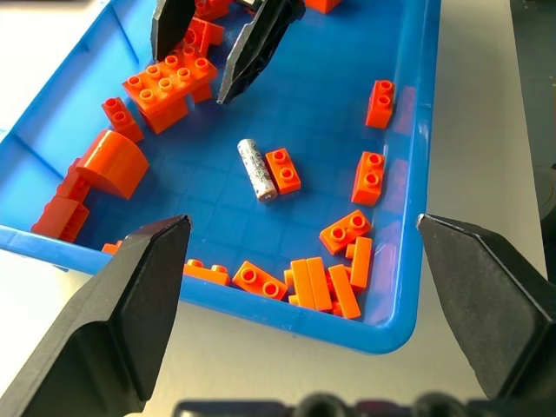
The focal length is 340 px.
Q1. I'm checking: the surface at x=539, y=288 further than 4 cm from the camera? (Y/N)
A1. Y

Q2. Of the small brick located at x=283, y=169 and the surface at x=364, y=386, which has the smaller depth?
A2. The nearer one is the surface at x=364, y=386.

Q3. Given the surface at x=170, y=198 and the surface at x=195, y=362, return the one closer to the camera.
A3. That's the surface at x=195, y=362.

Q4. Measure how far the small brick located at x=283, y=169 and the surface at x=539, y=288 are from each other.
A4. Straight line: 16.9 cm.

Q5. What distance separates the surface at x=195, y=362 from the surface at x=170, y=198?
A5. Around 10.3 cm.

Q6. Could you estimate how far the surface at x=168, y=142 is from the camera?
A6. Depth: 24.6 cm.

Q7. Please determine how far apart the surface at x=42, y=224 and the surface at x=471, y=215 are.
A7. Roughly 26.9 cm.

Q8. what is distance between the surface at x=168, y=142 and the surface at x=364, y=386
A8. About 20.2 cm apart.

